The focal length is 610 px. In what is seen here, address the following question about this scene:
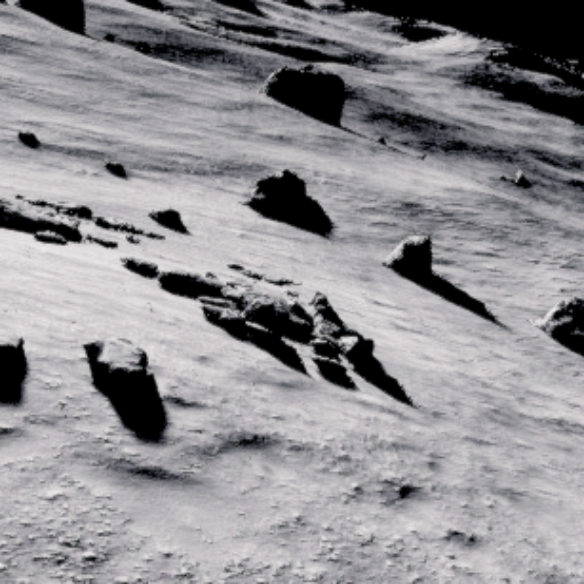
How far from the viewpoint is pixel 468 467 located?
9.65 meters

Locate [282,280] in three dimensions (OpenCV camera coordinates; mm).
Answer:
(-225, -283, 21194)

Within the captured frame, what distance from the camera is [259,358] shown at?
1128 cm

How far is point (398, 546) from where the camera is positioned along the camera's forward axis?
21.2 ft

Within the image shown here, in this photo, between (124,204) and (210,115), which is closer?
(124,204)

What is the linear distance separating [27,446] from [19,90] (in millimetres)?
57942

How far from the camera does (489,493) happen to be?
8863mm

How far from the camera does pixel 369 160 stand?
2594 inches

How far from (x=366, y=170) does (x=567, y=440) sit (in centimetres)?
4847

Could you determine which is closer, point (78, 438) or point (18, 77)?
point (78, 438)

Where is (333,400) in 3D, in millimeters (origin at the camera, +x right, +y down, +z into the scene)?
(762, 1930, 10492)

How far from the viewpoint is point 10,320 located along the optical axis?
904 centimetres

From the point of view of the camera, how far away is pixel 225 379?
31.7ft

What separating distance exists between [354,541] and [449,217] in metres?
44.4

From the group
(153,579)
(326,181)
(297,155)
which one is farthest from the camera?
(297,155)

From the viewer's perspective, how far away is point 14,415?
6646 millimetres

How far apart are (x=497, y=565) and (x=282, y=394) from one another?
14.4 ft

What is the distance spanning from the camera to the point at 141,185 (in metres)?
37.9

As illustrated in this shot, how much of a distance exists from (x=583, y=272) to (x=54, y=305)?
3958 cm

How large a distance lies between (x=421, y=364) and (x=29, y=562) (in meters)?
12.5

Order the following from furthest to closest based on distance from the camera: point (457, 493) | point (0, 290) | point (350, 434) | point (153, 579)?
point (0, 290)
point (350, 434)
point (457, 493)
point (153, 579)

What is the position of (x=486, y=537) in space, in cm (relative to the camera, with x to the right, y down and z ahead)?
(255, 322, 740)

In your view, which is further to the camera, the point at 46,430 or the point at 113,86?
the point at 113,86
